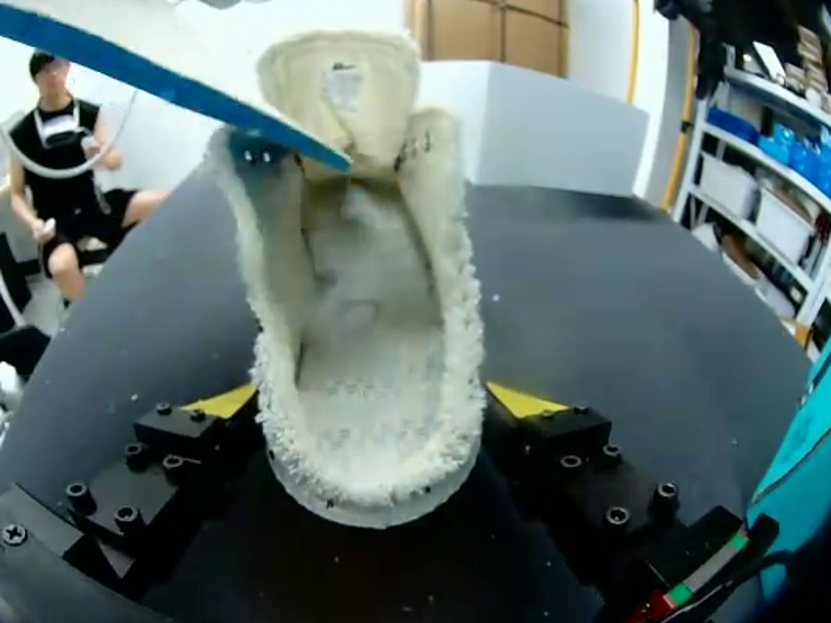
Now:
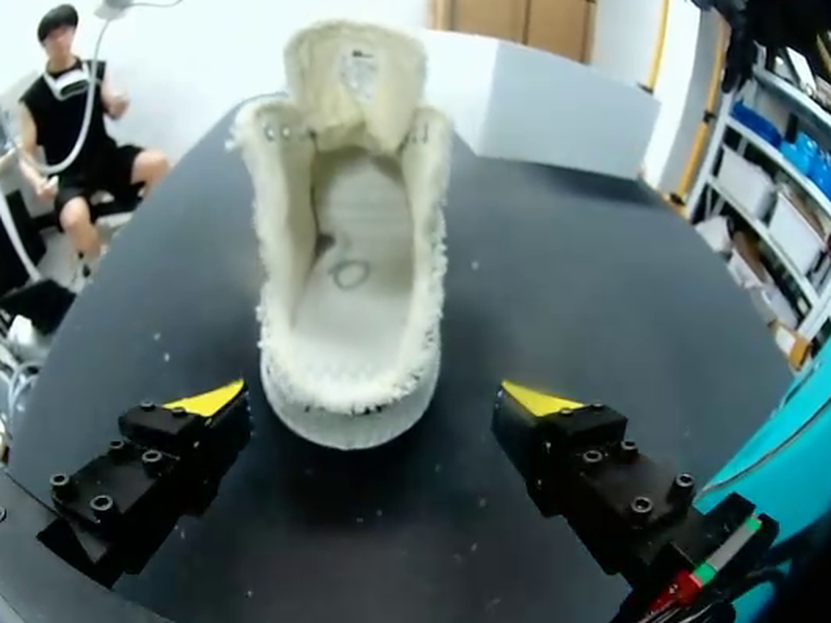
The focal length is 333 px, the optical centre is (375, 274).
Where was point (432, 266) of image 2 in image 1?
[463, 294]
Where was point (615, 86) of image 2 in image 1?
[601, 99]
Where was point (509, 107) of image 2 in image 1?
[501, 129]
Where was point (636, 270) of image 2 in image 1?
[650, 281]
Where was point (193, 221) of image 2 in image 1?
[175, 263]
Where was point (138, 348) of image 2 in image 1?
[115, 403]
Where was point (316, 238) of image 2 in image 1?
[313, 280]
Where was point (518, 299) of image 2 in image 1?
[541, 327]
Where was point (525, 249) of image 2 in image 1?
[537, 273]
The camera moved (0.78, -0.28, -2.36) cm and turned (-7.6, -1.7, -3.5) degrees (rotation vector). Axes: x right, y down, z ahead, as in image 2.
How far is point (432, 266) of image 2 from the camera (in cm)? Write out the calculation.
In image 1: (463, 294)
Lens distortion: small
Without the rotation = (463, 294) rotated by (7.6, 1.7, 3.5) degrees = (474, 255)
Disparity in x = 474 - 432 = 42 px
Pixels from centre = 474 - 375 = 99 px
Depth = (focal length × move right - pixels from centre × move ahead) / disparity = (333 × 0.78 - 99 × (-2.36)) / 42 = (259.74 - (-233.64)) / 42 = 493.38 / 42 = 11.7 cm
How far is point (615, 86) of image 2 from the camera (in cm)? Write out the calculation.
In image 1: (601, 99)
Lens distortion: too large to triangulate
Depth ≈ 28.8 cm
